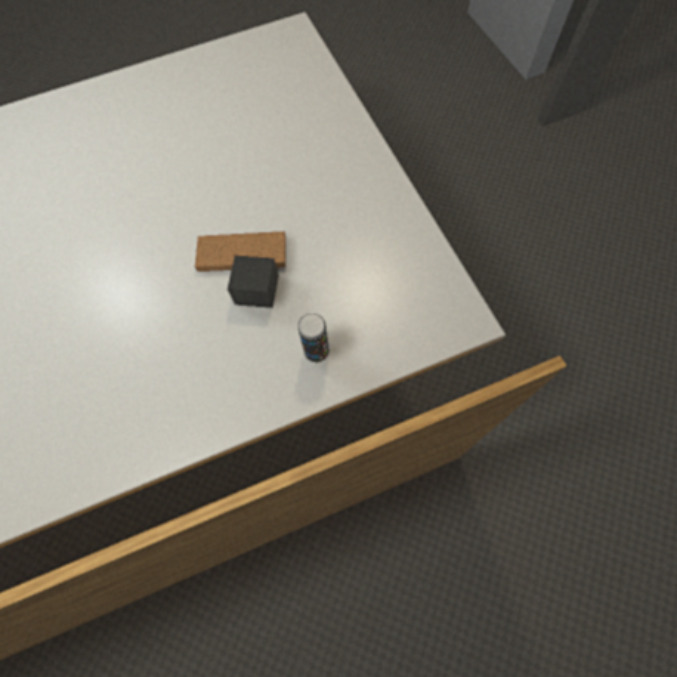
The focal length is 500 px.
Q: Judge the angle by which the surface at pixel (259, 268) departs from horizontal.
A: 0 deg
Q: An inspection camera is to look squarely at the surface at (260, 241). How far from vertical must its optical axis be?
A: 0 deg
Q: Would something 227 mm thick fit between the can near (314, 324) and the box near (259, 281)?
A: No
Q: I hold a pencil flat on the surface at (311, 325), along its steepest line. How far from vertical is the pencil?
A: 90 deg
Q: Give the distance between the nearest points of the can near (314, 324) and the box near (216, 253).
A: 188 mm
